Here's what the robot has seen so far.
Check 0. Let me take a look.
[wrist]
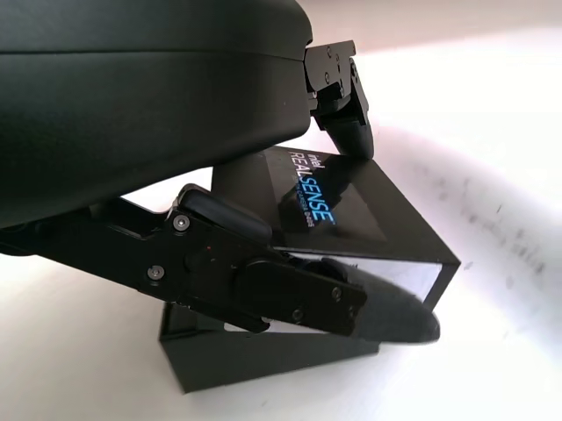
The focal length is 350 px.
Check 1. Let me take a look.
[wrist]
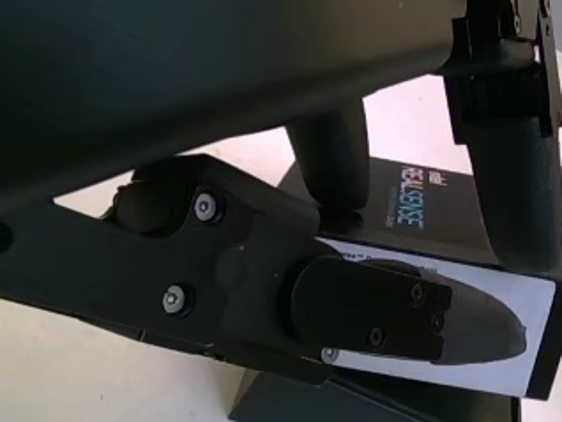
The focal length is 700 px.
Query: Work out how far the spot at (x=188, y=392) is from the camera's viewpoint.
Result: 0.229 meters
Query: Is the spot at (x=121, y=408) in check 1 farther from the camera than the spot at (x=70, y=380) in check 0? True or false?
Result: True
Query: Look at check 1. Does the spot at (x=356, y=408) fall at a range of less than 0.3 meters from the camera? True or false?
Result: True
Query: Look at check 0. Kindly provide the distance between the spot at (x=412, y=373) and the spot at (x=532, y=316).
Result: 0.080 meters
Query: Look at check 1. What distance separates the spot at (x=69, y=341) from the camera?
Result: 0.224 meters
